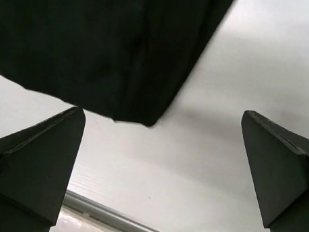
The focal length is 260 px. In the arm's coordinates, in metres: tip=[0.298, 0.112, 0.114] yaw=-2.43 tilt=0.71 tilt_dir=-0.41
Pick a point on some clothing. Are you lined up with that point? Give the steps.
Clothing: pixel (102, 9)
Going straight down, the gripper lands at: (204, 79)
Error right in the image ≈ -0.092 m
Error up in the image ≈ 0.061 m
Image right, in the arm's axes = (cos(yaw), sin(yaw)) = (cos(-2.43), sin(-2.43)) = (-0.757, -0.653)
Image up, in the arm's axes = (-sin(yaw), cos(yaw)) = (0.653, -0.757)
Move = error right × image right + error up × image up = -0.092 × (-0.757, -0.653) + 0.061 × (0.653, -0.757) = (0.109, 0.014) m
Target = tip + move = (0.298, 0.112) + (0.109, 0.014) = (0.407, 0.126) m
Distance to move = √(0.109² + 0.014²) = 0.110 m
Lined up (within 0.02 m)? 0.110 ≥ 0.02, so no
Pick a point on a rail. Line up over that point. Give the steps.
Rail: pixel (112, 215)
Going straight down, the gripper lands at: (204, 79)
Error right in the image ≈ -0.116 m
Error up in the image ≈ -0.192 m
Image right, in the arm's axes = (cos(yaw), sin(yaw)) = (cos(-2.43), sin(-2.43)) = (-0.757, -0.653)
Image up, in the arm's axes = (-sin(yaw), cos(yaw)) = (0.653, -0.757)
Move = error right × image right + error up × image up = -0.116 × (-0.757, -0.653) + (-0.192) × (0.653, -0.757) = (-0.038, 0.221) m
Target = tip + move = (0.298, 0.112) + (-0.038, 0.221) = (0.260, 0.333) m
Distance to move = √((-0.038)² + 0.221²) = 0.224 m
Lined up to begin with (within 0.02 m)? 0.224 ≥ 0.02, so no
